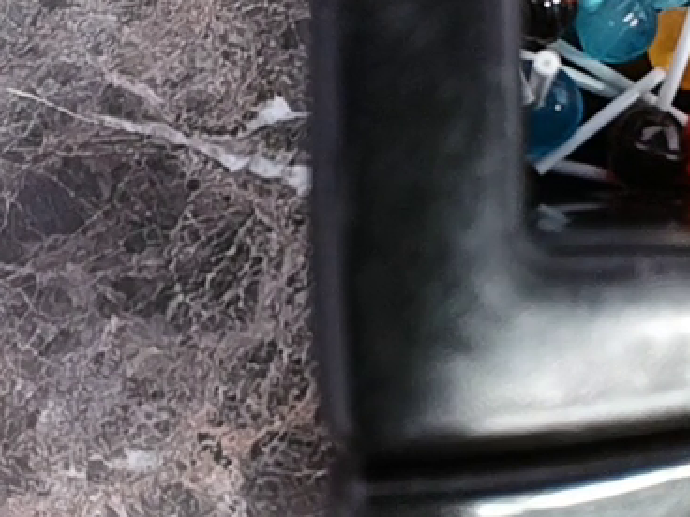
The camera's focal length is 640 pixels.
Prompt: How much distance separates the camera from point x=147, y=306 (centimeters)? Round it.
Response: ~16 cm

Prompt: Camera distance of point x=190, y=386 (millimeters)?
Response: ~163 mm

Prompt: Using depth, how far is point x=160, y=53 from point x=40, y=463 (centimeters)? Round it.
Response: ~12 cm

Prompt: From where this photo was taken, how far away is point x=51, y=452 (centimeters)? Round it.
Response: ~16 cm

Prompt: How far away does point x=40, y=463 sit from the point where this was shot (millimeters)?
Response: ~165 mm

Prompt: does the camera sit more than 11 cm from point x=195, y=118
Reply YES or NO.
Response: YES

